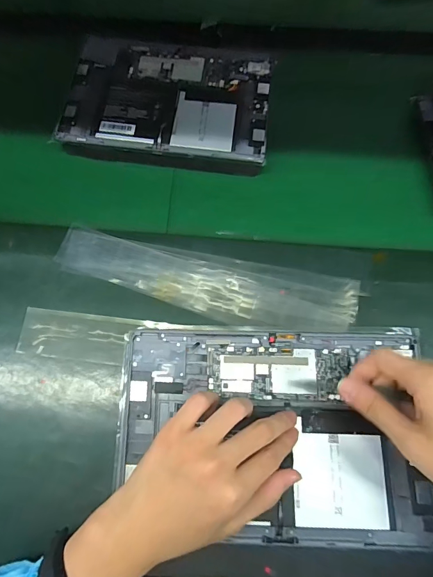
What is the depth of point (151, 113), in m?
0.459
